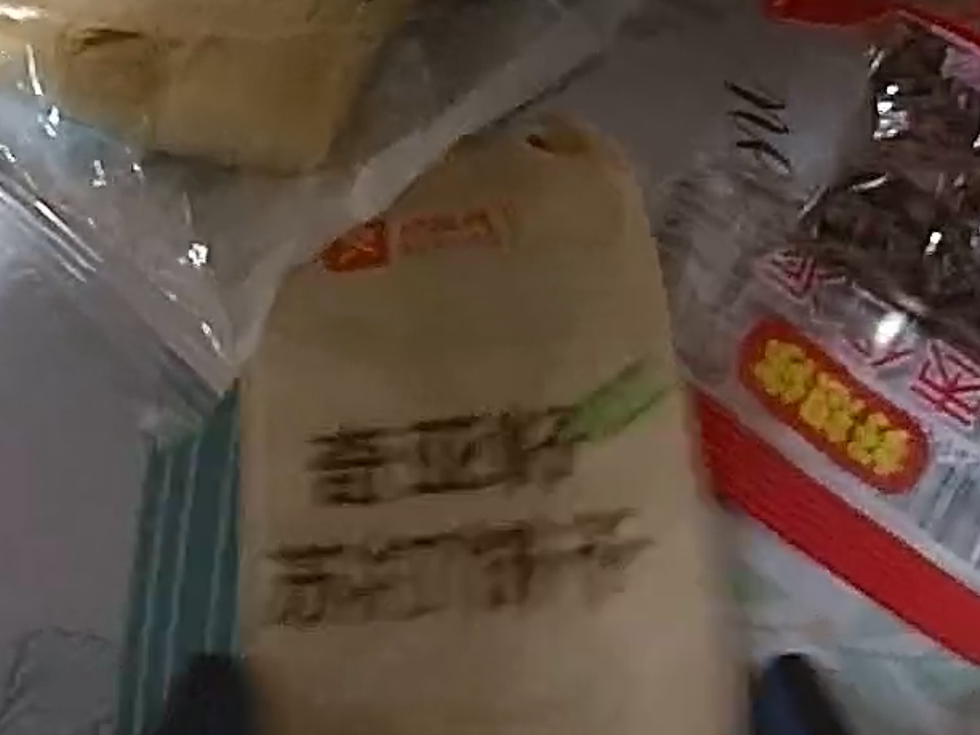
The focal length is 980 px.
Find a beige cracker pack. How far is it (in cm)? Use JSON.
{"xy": [479, 676], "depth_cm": 11.5}
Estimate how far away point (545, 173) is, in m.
0.140
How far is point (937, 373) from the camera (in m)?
0.143
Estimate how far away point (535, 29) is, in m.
0.152
